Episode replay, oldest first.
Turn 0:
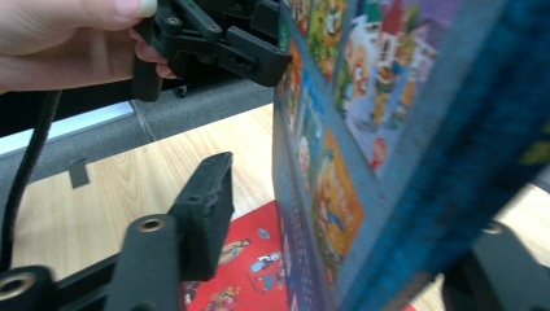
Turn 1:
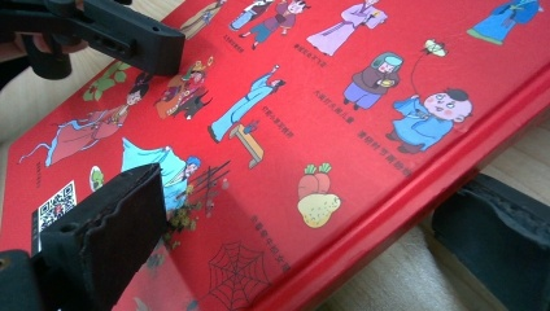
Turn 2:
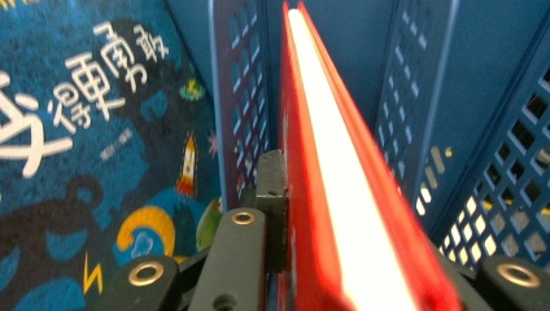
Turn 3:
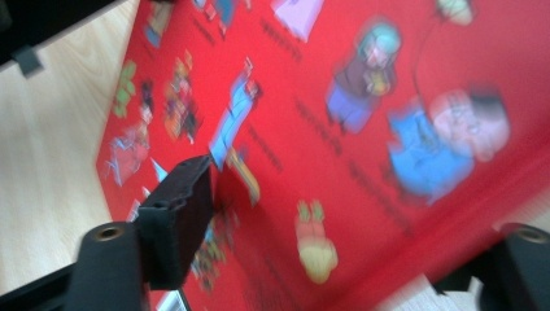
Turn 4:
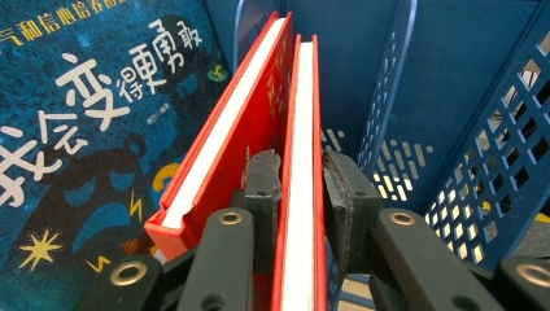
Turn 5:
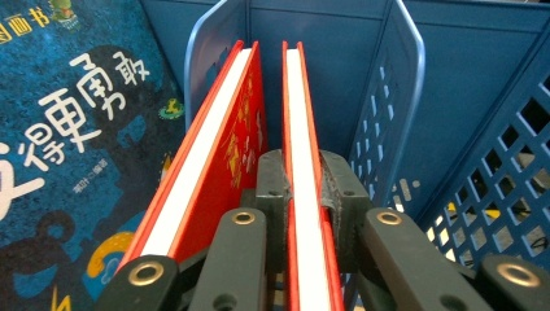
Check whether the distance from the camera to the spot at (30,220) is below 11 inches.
Yes.
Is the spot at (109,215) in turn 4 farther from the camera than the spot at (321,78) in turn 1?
Yes.
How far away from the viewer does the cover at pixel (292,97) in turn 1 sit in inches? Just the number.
4
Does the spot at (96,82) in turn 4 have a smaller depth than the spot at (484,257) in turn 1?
No.
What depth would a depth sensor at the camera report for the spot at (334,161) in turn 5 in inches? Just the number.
4
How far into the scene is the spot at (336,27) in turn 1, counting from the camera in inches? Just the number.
4
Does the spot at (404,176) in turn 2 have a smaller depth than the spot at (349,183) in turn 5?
No.
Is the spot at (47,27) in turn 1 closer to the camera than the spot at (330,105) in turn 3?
No.
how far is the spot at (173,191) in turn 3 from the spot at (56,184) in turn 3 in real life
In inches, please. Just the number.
8
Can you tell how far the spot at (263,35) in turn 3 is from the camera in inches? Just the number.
4
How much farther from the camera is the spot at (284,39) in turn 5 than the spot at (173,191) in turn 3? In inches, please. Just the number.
4
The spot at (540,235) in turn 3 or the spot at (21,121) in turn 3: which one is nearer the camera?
spot at (540,235) in turn 3
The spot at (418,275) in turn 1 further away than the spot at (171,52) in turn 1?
No.
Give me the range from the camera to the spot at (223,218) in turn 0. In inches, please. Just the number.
3
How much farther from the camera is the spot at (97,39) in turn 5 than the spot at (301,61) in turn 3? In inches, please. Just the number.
2
